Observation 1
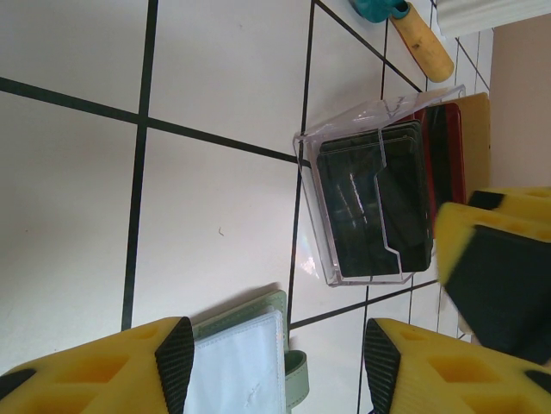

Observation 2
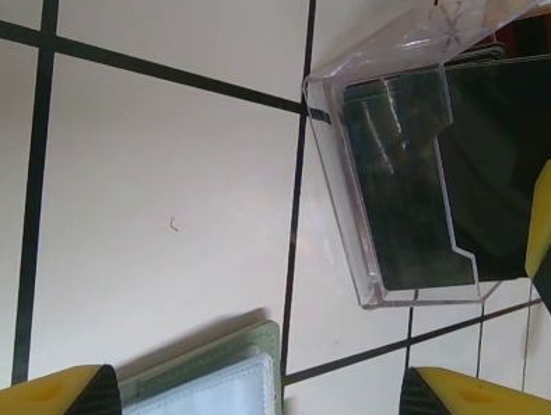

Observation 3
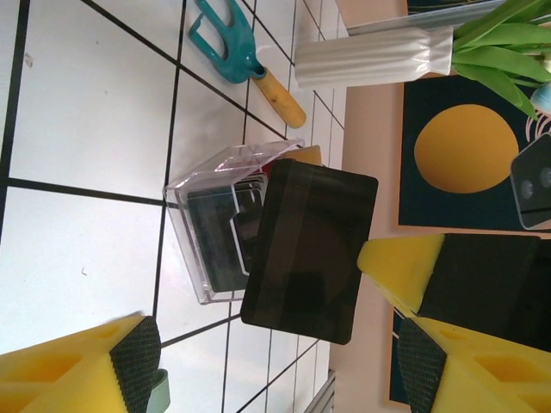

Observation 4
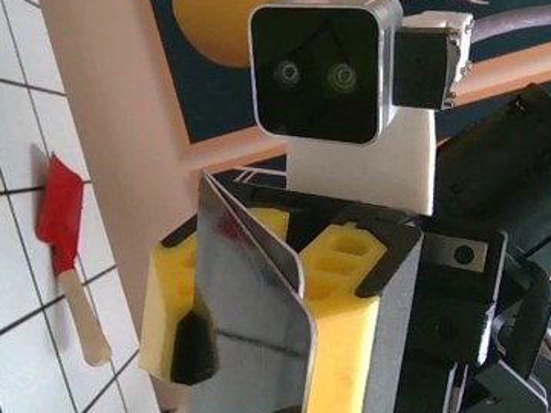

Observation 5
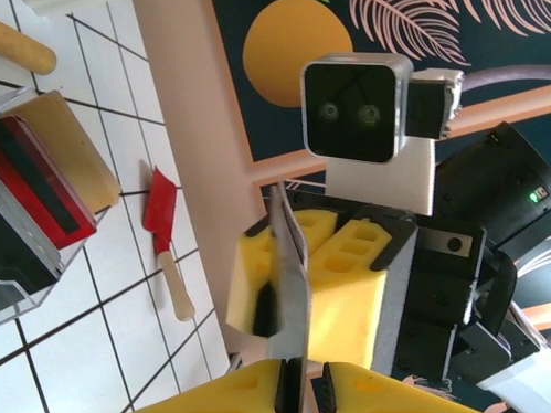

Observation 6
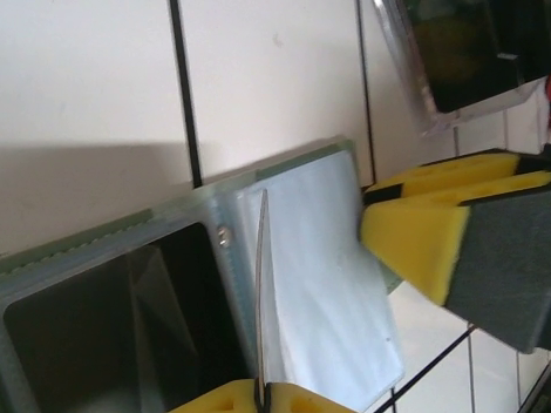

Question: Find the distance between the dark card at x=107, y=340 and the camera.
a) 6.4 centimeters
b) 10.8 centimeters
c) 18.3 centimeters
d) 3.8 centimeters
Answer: b

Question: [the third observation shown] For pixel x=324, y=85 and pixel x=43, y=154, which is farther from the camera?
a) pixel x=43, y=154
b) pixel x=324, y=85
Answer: b

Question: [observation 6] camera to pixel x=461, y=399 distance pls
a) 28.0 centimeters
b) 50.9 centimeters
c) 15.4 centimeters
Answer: a

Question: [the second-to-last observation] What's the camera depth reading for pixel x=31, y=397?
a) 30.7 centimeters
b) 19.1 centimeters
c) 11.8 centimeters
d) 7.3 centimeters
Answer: a

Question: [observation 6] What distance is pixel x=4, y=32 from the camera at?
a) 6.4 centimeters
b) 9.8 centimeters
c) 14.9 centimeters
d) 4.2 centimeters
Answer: b

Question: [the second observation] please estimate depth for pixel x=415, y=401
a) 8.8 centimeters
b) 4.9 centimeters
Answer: a

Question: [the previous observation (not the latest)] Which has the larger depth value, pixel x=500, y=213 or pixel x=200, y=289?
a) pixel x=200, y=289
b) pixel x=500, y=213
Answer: a

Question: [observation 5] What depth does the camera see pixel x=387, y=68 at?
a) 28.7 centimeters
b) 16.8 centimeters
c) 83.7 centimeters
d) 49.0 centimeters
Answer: b

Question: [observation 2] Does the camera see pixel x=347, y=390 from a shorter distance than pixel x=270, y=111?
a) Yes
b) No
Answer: b

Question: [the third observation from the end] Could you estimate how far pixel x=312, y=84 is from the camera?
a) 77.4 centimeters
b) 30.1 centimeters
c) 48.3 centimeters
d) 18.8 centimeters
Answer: d

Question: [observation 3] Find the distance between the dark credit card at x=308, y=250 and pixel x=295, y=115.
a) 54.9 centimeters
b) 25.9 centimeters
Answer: b

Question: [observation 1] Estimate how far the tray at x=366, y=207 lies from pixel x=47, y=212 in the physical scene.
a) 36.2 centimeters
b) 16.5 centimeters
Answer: b

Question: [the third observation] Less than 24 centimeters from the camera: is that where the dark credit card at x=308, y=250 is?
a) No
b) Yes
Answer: b

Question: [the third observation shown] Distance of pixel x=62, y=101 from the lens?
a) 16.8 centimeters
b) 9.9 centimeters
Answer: a

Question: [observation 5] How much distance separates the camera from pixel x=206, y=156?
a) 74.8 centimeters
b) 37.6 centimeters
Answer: a

